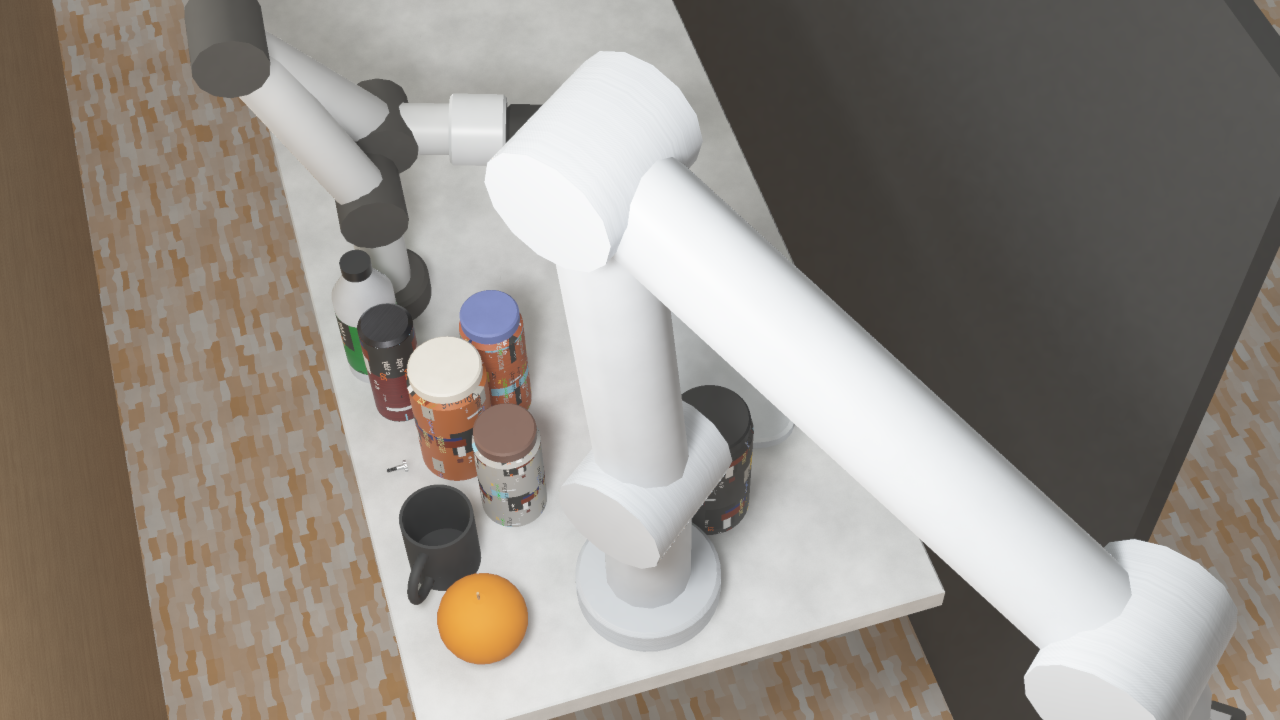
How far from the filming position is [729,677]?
7.918ft

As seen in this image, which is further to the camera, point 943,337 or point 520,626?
point 943,337

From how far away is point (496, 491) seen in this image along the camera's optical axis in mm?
1625

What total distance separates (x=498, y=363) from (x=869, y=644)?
3.225 feet

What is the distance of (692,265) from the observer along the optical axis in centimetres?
114.6

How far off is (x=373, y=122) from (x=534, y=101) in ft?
1.169

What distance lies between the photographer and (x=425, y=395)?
1.598 m

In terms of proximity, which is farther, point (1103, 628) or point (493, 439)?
point (493, 439)

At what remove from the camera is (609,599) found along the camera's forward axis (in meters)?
1.596

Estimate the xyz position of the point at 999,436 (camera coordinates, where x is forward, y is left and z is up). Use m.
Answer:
(1.922, -0.395, -0.084)

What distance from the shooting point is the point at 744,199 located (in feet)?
6.287

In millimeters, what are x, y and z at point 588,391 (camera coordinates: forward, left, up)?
(1344, 40, -24)

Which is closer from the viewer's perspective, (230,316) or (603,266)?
(603,266)

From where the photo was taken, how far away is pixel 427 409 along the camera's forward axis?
1610mm

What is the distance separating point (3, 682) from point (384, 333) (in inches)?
17.97

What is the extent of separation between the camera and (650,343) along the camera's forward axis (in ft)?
4.233

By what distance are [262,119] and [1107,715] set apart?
35.31 inches

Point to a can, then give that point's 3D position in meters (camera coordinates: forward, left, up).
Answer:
[388, 357], at (1.659, 0.238, 0.002)
